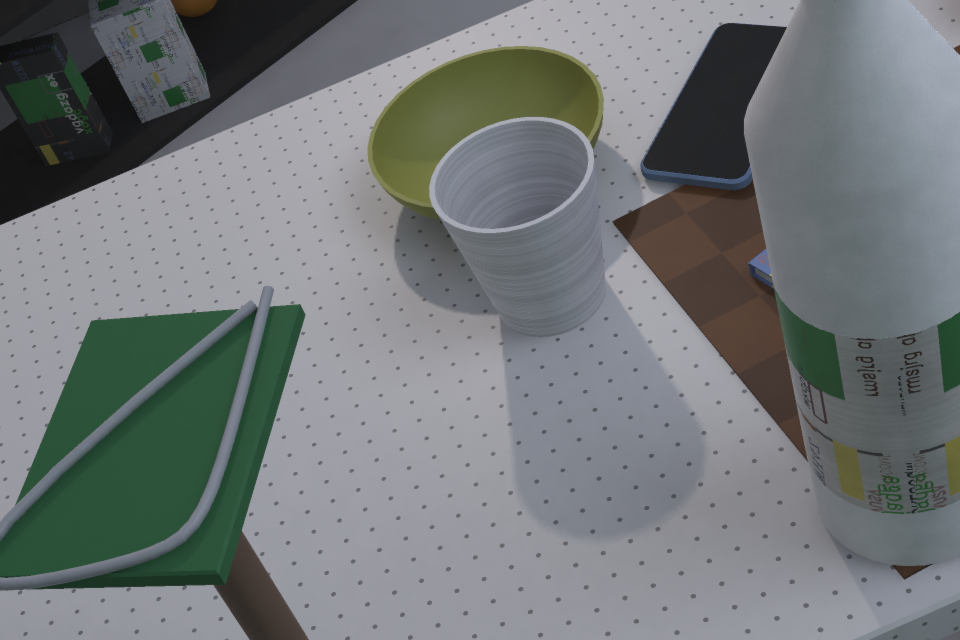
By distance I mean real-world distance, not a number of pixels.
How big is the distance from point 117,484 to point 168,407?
0.04 meters

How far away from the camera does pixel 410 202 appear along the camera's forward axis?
945mm

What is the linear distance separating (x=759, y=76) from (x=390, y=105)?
227 mm

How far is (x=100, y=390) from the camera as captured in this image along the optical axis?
0.61 meters

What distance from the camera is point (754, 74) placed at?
0.99 m

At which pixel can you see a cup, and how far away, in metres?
[519, 187], 0.909 metres

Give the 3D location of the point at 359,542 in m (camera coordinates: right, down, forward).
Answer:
(-0.062, 0.114, 0.835)

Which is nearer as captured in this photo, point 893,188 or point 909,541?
point 893,188

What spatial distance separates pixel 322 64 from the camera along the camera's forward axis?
7.277 feet

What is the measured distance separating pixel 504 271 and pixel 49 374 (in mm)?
310

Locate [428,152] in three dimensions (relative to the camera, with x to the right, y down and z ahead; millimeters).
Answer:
(-32, -105, 1022)

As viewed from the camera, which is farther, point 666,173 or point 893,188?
point 666,173

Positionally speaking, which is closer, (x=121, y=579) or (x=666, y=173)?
(x=121, y=579)

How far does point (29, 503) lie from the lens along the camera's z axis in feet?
1.88

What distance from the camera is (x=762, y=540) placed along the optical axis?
0.77m

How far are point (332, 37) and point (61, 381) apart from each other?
1346 millimetres

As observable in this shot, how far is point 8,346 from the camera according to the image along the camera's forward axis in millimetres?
1016

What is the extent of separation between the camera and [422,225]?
99.2 centimetres
